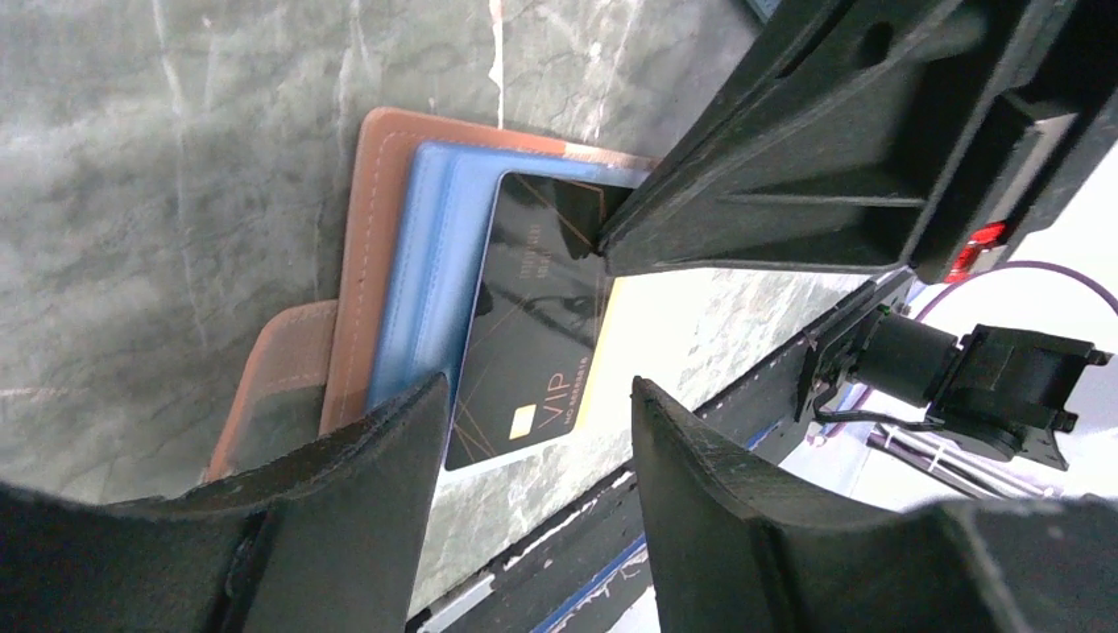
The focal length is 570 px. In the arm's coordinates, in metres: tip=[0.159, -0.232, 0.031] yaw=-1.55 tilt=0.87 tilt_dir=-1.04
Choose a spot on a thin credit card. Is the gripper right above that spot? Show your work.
Thin credit card: at (541, 303)
Spot straight below the gripper: (502, 367)
Error right in the image ≈ 0.013 m
Error up in the image ≈ 0.015 m
Image right, in the arm's axes = (cos(yaw), sin(yaw)) = (cos(-1.55), sin(-1.55)) = (0.021, -1.000)
Image up, in the arm's axes = (-sin(yaw), cos(yaw)) = (1.000, 0.021)
Move = error right · image right + error up · image up = 0.013 · (0.021, -1.000) + 0.015 · (1.000, 0.021) = (0.015, -0.013) m
New position = tip + move = (0.159, -0.232) + (0.015, -0.013) = (0.174, -0.245) m
Distance to move = √(0.015² + (-0.013)²) = 0.01985 m
Lined up (within 0.02 m)? 0.01985 < 0.02, so yes
